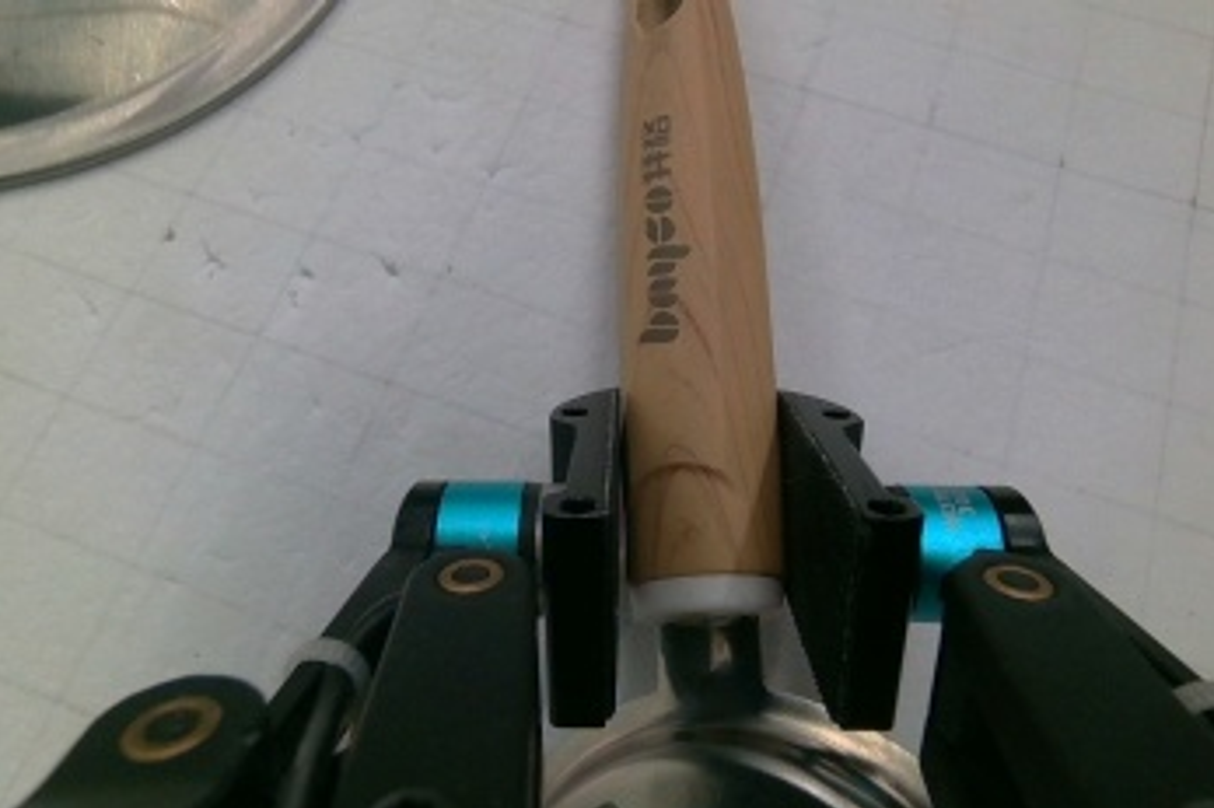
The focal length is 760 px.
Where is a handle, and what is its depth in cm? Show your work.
Pixel: (694, 299)
Endpoints: (625, 311), (769, 304)
Span in the image = sqrt((769 - 625)^2 + (311 - 304)^2) = 144 px
True span ≈ 1.8 cm
Distance = focal length * true span / span in the image = 760 * 1.8 / 144 = 9.5 cm
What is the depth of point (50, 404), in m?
0.12
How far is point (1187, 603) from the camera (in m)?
0.11
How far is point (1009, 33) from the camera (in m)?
0.15
